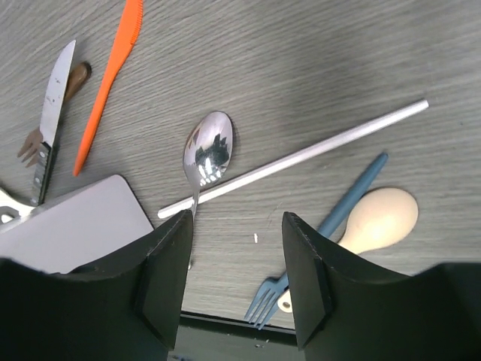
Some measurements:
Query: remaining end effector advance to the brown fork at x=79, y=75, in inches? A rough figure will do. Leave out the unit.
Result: 5
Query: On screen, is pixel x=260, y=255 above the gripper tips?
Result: no
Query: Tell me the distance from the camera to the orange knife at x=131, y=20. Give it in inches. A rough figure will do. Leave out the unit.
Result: 7
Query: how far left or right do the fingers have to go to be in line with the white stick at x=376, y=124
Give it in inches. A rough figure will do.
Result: 3 to the right
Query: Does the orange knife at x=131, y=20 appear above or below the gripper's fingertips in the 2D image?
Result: above
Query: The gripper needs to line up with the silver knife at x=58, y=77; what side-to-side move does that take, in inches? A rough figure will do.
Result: 5 to the left
